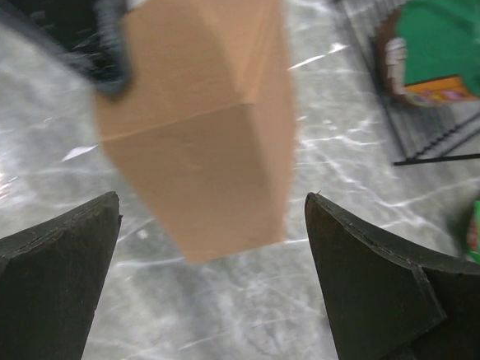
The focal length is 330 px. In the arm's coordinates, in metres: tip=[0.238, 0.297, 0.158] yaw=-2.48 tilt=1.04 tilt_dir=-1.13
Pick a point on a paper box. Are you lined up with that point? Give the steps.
Paper box: at (198, 133)
Where the gripper would land if it went straight down: (208, 200)
Gap right in the picture ≈ -0.013 m
Gap up in the picture ≈ 0.025 m
Picture right, in the arm's axes = (cos(yaw), sin(yaw)) = (cos(-2.48), sin(-2.48)) = (-0.789, -0.614)
Picture up, in the arm's axes = (-sin(yaw), cos(yaw)) = (0.614, -0.789)
Move = gap right * picture right + gap up * picture up = -0.013 * (-0.789, -0.614) + 0.025 * (0.614, -0.789) = (0.026, -0.012) m
Goal = tip + move = (0.238, 0.297) + (0.026, -0.012) = (0.264, 0.285) m
Length of the move = sqrt(0.026^2 + (-0.012)^2) = 0.029 m
Lined up (within 0.02 m)? 0.029 >= 0.02, so no
